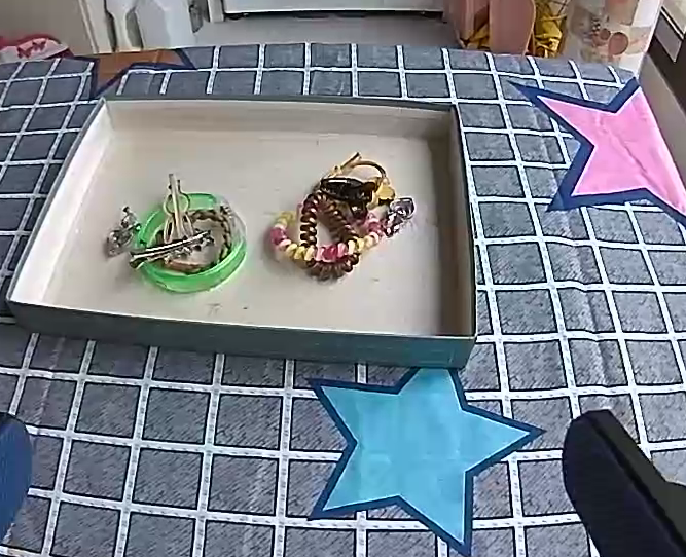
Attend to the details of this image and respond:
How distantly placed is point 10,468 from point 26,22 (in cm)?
139.4

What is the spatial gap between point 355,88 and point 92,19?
3.359 feet

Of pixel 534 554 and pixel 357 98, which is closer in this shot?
pixel 534 554

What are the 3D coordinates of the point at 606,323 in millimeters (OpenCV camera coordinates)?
(176, 31, 397)

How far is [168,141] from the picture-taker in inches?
19.48

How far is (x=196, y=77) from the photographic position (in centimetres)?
54.6

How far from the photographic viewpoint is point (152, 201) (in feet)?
1.49

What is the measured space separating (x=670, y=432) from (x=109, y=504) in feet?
1.10

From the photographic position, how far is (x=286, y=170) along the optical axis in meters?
0.47

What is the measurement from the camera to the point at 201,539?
1.032ft

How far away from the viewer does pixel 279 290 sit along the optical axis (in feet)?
1.34

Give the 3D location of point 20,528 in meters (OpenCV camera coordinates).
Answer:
(-0.181, 0.147, 0.309)

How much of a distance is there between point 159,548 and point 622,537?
11.21 inches

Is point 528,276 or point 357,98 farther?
point 357,98

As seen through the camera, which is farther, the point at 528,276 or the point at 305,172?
the point at 305,172

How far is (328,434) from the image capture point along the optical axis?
35.3cm

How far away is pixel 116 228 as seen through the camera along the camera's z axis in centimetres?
43.8

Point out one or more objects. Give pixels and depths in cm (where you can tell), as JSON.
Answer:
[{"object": "shallow grey box", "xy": [241, 342], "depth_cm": 36.9}, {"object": "green bangle", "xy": [192, 249]}]
